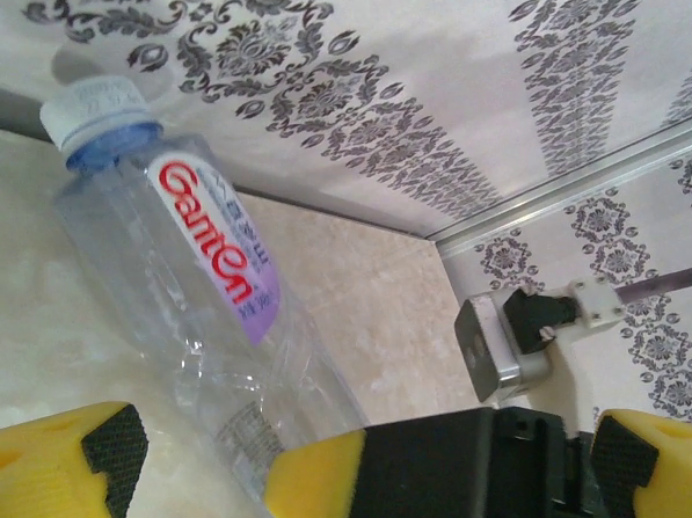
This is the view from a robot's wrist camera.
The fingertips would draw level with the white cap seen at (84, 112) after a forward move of 80 mm.
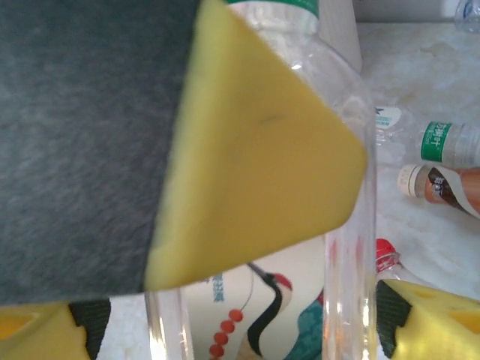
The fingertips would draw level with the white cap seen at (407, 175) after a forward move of 196 mm.
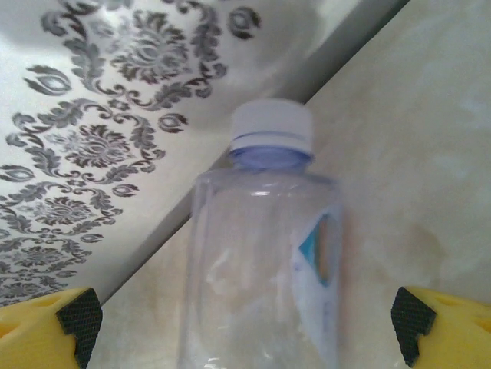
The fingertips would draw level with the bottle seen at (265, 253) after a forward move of 54 mm.
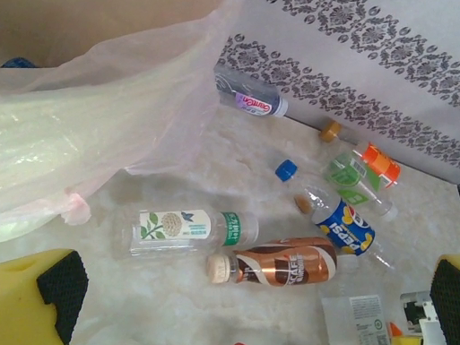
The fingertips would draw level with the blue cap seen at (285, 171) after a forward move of 369 mm.
